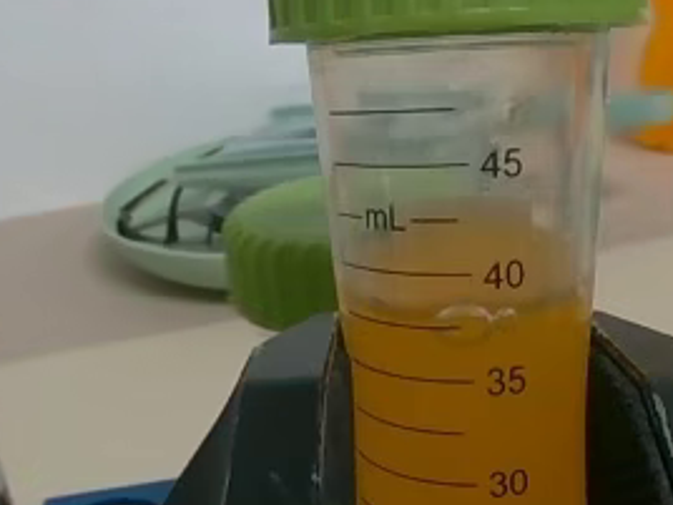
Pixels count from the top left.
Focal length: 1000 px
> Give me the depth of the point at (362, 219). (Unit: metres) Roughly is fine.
I'd estimate 0.09 meters.
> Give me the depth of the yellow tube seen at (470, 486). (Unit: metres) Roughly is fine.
I'd estimate 0.09 meters.
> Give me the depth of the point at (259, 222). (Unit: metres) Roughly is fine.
I'd estimate 0.14 meters.
